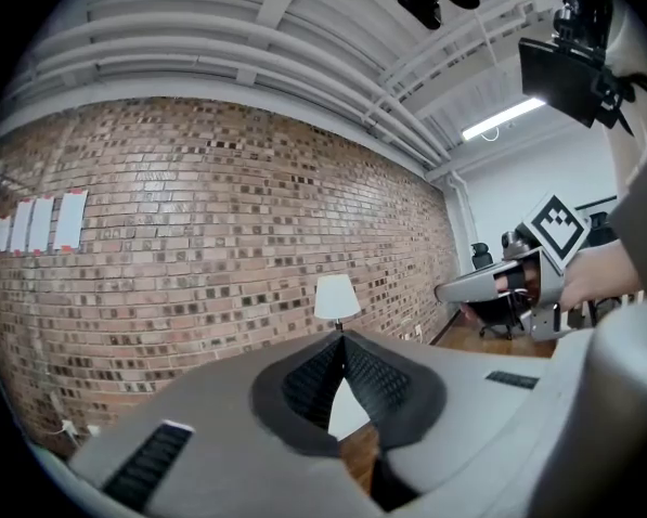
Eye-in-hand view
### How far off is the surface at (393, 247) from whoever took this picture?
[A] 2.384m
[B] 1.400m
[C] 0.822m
[B] 1.400m

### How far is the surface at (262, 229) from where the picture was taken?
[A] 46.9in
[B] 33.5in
[B] 33.5in

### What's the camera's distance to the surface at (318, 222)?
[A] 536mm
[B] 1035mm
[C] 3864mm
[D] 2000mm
[B] 1035mm

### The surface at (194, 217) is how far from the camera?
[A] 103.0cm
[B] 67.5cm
[B] 67.5cm

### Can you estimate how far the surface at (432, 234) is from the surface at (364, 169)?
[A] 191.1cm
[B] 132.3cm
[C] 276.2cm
[B] 132.3cm

